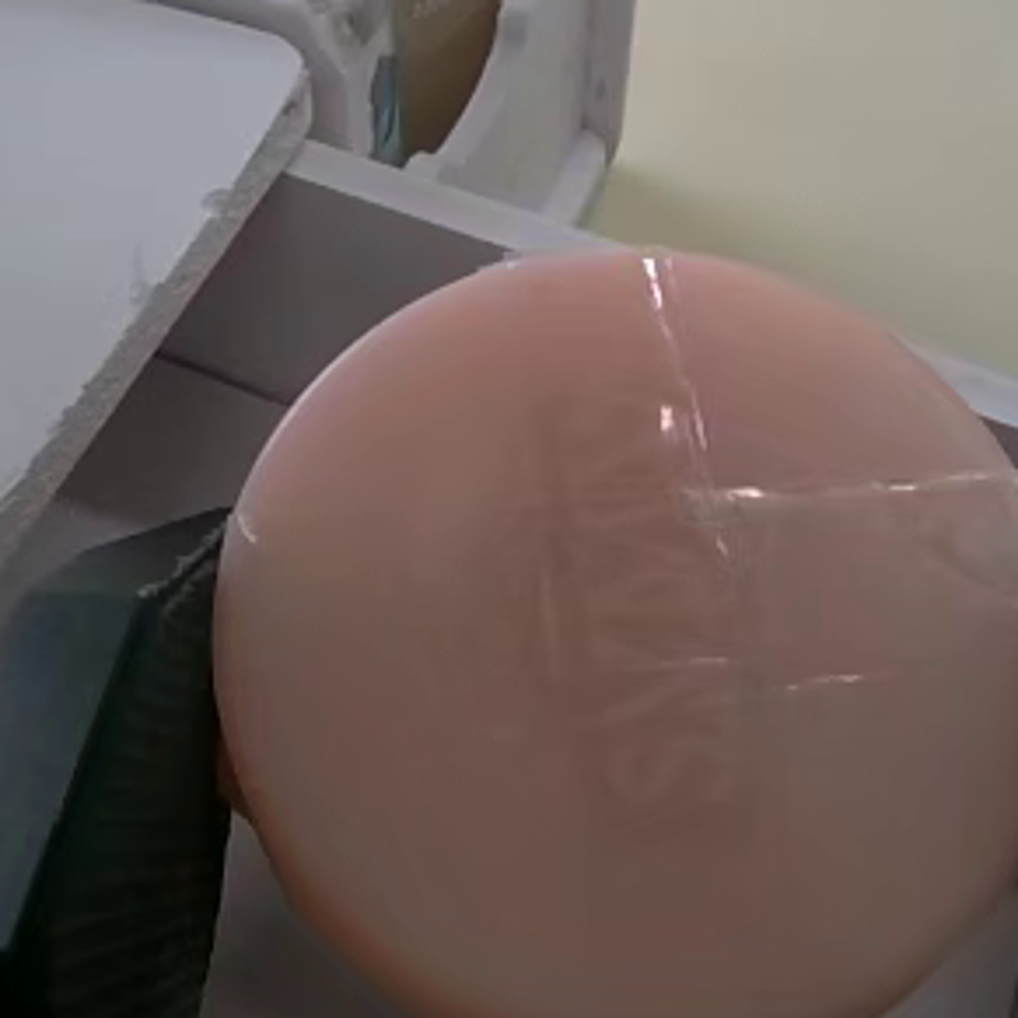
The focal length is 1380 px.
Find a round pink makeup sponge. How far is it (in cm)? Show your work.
Pixel: (645, 645)
Edge pixels: (337, 362), (936, 960)
Size in pixels = sqrt((936 - 337)**2 + (960 - 362)**2) = 846 px
Physical size ~ 5.4 cm
Distance = focal length * physical size / size in pixels = 1380 * 5.4 / 846 = 8.8 cm
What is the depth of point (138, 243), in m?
0.114
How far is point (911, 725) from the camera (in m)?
0.083
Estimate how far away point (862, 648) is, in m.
0.085
